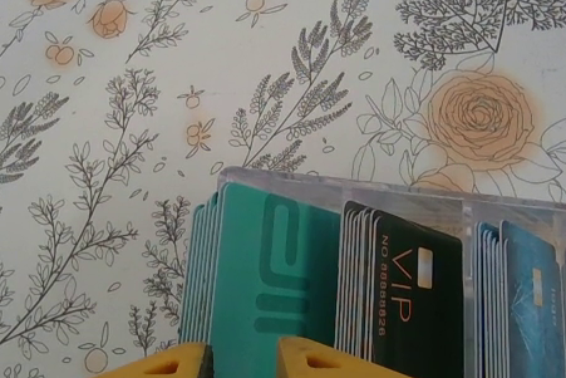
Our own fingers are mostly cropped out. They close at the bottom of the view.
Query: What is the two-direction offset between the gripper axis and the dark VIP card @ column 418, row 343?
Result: right by 1.9 inches, down by 1.0 inches
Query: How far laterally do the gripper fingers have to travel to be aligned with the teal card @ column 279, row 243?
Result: right by 0.4 inches
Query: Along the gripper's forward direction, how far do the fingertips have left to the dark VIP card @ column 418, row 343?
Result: 1.2 inches
